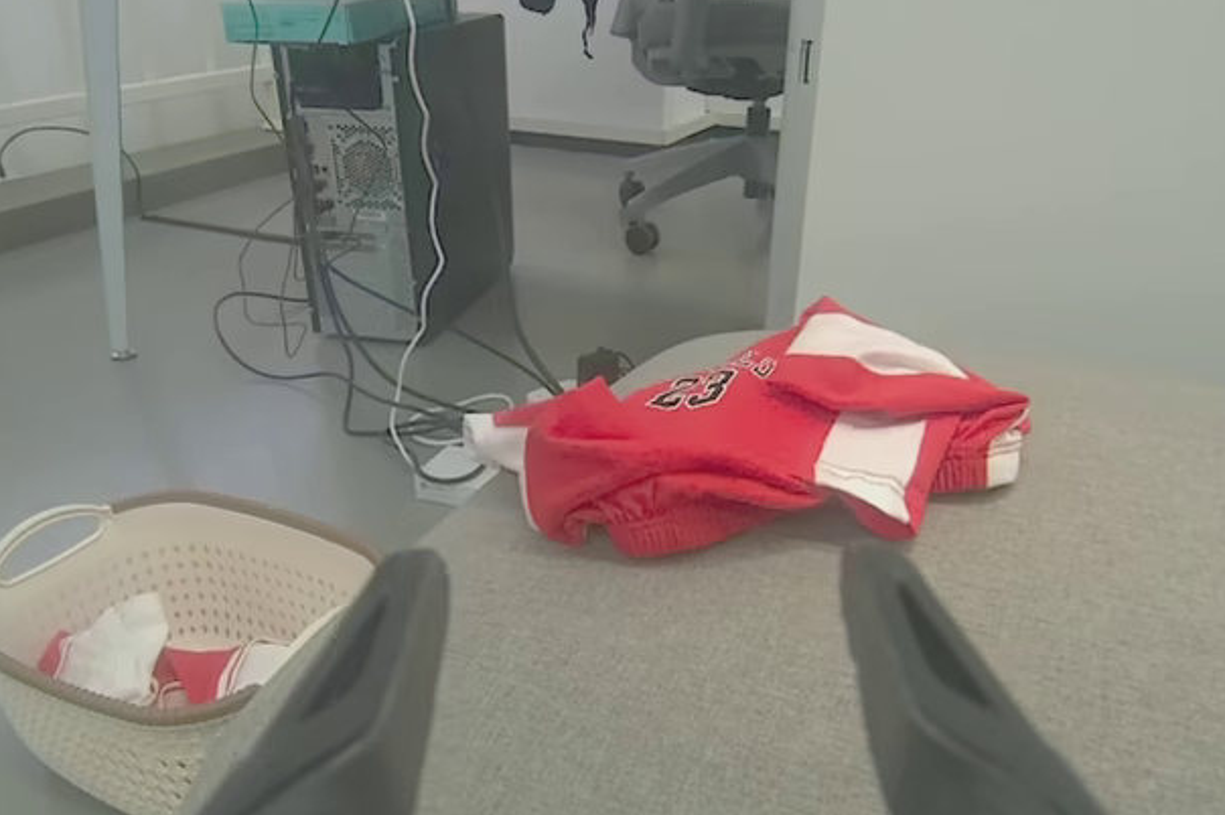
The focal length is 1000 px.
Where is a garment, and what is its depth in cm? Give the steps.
Pixel: (836, 412)
Edges: (536, 527), (983, 379)
Span in pixels = sqrt((983 - 536)^2 + (527 - 379)^2) = 471 px
Real span: about 19.4 cm
Distance = focal length * real span / span in pixels = 1000 * 19.4 / 471 = 41.2 cm
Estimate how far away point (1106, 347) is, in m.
0.88
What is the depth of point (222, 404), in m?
1.45
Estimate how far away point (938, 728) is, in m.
0.08
